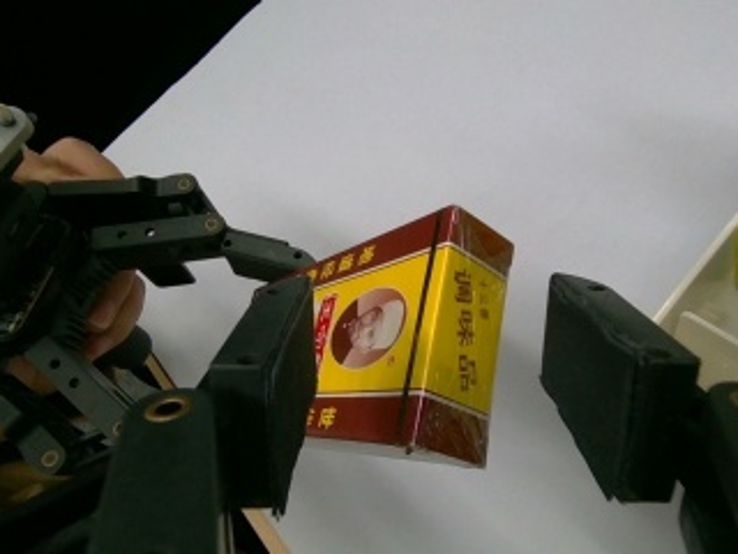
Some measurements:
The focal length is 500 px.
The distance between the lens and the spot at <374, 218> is 14 inches.
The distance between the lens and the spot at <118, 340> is 9 inches.
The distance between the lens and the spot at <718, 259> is 8 inches.
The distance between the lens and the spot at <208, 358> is 14 inches.
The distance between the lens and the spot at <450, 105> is 14 inches.
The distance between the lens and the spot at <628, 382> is 3 inches.
